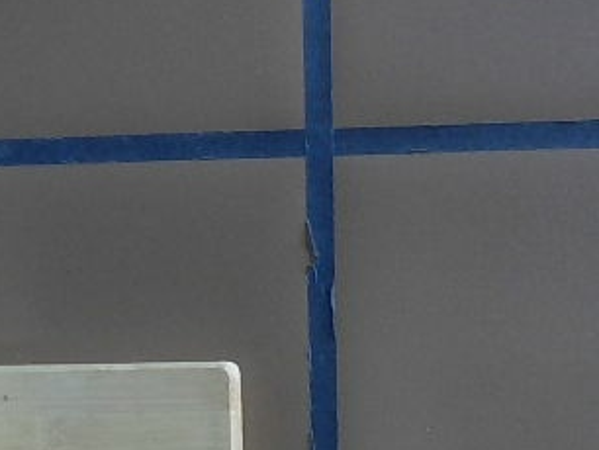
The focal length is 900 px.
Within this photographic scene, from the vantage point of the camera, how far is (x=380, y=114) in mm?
331

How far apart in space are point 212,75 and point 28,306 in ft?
0.359

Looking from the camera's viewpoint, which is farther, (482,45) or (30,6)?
(30,6)

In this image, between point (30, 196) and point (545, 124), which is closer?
point (545, 124)

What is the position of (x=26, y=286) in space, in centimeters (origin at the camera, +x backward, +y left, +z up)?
(-34.8, 10.1, -2.3)

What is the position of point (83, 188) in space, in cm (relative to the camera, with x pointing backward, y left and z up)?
(-34.7, 8.0, 1.3)

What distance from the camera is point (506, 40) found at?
32.5 centimetres

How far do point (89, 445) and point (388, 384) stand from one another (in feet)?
0.354

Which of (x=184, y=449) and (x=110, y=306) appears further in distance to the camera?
(x=110, y=306)

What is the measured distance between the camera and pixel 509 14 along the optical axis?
325 millimetres

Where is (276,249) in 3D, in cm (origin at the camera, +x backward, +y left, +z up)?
(-33.5, 0.8, -0.9)

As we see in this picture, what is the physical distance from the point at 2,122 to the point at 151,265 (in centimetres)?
7.8

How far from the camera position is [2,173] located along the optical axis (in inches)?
13.87

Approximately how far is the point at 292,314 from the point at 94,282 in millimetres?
74

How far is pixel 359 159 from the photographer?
33.2 cm

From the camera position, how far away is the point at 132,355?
0.341 meters

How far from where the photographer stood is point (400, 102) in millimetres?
330

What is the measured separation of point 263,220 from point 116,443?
0.095 m

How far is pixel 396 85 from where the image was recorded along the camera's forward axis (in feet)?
1.085

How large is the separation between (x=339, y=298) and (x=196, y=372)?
57 mm

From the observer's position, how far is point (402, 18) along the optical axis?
0.332 m
